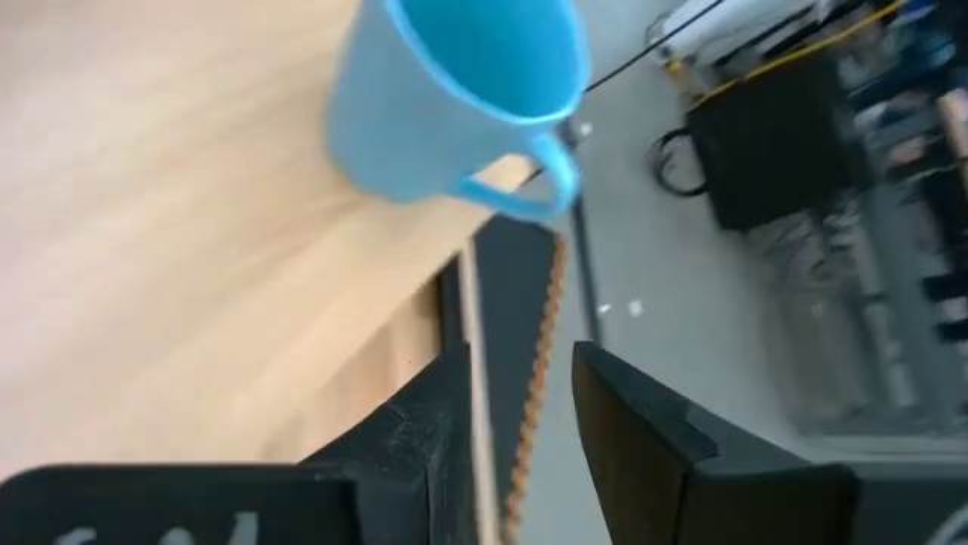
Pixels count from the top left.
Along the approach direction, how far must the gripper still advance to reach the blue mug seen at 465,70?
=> Approximately 15.2 centimetres.
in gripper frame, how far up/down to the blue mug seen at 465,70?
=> Up: 6.5 centimetres.
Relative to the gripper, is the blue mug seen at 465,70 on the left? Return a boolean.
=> true
